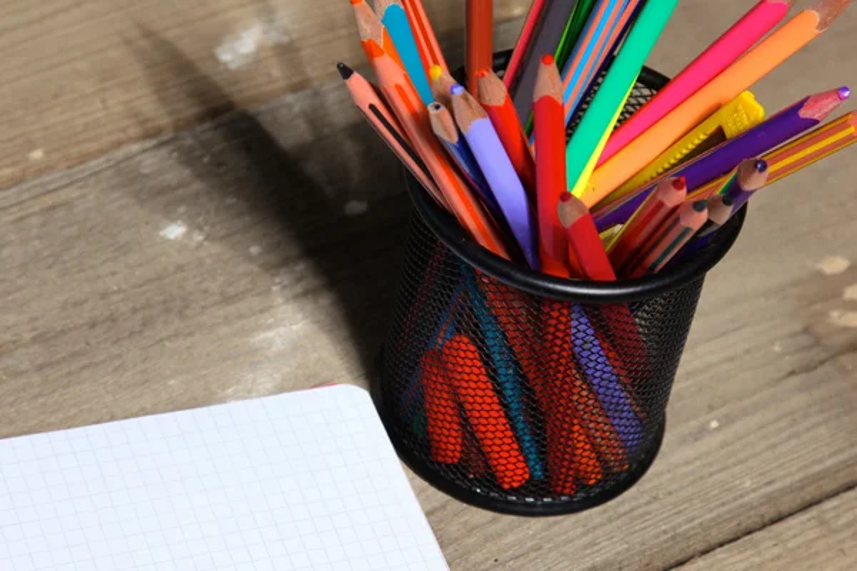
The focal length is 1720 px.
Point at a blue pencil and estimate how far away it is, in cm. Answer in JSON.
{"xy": [504, 371], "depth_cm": 47.5}
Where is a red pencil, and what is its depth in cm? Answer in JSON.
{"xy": [550, 167], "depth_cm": 43.1}
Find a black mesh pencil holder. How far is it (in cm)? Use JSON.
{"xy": [532, 367], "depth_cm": 46.9}
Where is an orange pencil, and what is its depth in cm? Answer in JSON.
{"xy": [432, 147], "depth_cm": 44.3}
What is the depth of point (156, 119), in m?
0.609
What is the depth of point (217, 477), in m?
0.468
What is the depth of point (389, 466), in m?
0.477
